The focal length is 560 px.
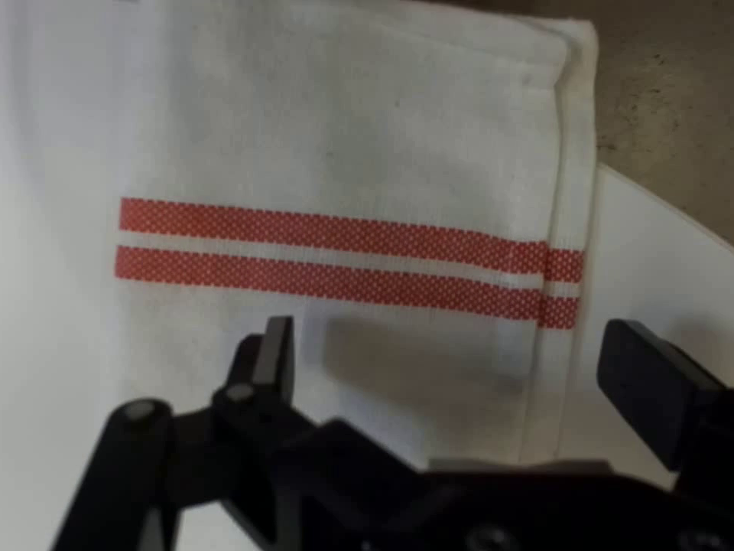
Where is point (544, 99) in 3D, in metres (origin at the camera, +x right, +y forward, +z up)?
(0.053, 0.172, 0.053)

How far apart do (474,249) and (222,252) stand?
0.078 metres

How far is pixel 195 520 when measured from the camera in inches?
7.03

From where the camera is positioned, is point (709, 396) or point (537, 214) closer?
point (709, 396)

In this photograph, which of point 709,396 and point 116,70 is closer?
point 709,396

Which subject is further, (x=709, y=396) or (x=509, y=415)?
(x=509, y=415)

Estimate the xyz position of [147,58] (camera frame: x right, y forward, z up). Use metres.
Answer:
(-0.065, 0.163, 0.064)

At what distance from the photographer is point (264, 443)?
0.328 ft

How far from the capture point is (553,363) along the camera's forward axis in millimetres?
183

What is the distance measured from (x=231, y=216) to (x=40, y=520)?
0.380 ft

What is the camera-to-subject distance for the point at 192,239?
16.9cm

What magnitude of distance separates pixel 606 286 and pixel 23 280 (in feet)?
0.598

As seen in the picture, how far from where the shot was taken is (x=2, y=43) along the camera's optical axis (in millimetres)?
159

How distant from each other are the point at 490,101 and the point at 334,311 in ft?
0.261

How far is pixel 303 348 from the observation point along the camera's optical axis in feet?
0.576

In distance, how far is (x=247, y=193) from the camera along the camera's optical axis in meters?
0.169

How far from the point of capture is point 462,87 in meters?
0.170
